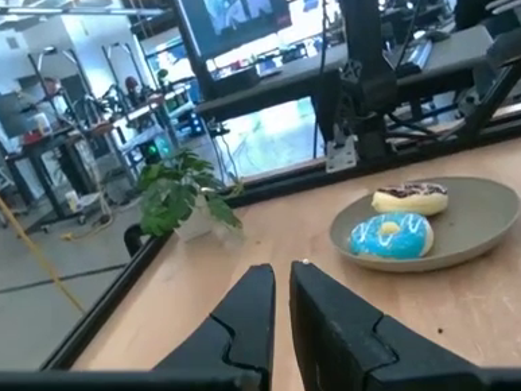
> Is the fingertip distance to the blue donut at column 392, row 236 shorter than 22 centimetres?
nope
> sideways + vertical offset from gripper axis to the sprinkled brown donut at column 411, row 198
right: 18.5 centimetres, then down: 11.2 centimetres
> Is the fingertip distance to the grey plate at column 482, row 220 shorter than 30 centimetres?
nope
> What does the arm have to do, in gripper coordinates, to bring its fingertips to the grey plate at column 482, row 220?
right: 24.3 centimetres, then down: 11.9 centimetres, then forward: 31.6 centimetres
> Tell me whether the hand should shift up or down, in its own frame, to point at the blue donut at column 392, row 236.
down
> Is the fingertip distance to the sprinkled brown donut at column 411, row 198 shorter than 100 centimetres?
yep
